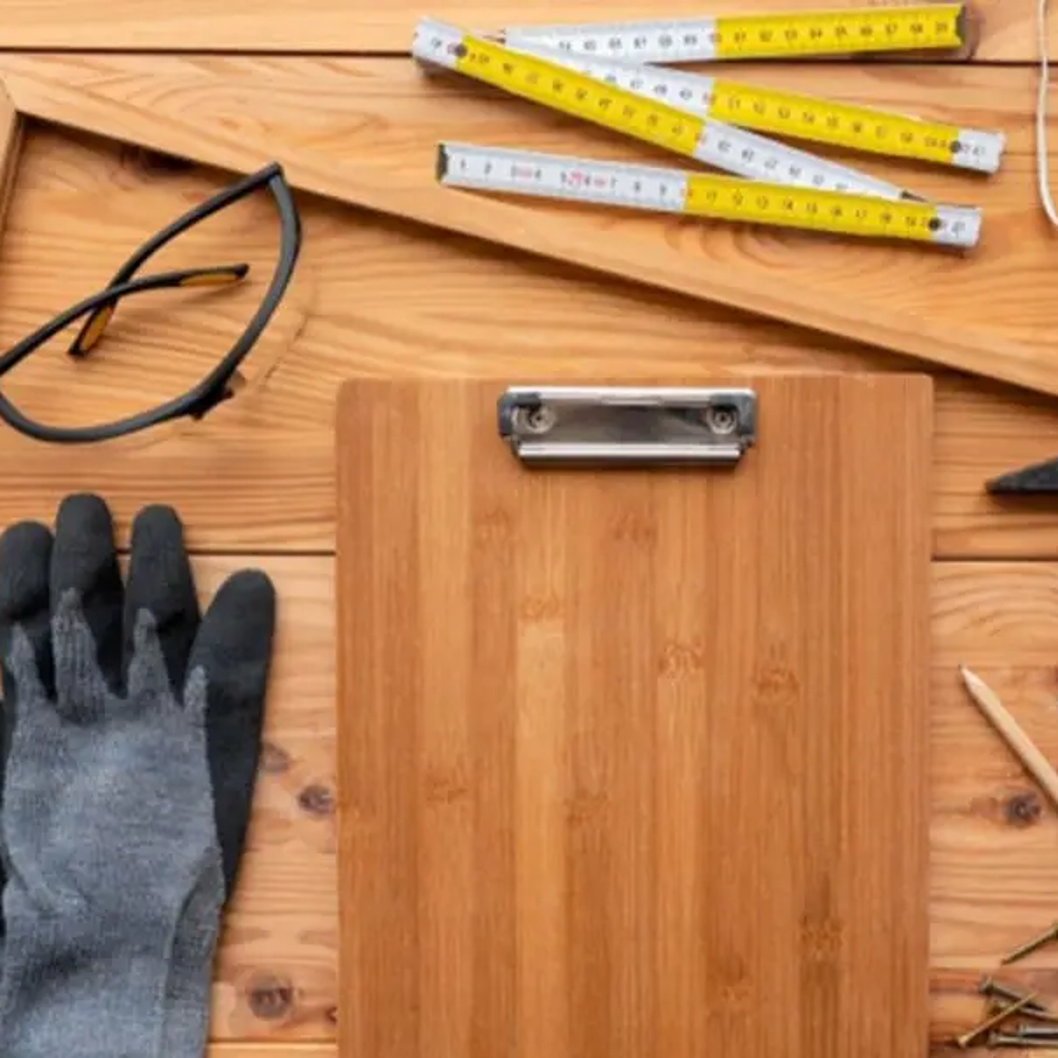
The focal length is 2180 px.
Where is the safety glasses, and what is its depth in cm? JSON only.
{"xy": [158, 282], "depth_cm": 87.3}
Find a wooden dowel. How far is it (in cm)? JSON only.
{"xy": [1027, 752], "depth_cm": 89.2}
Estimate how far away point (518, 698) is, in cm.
87.5
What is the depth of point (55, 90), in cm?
88.7
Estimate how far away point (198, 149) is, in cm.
88.6
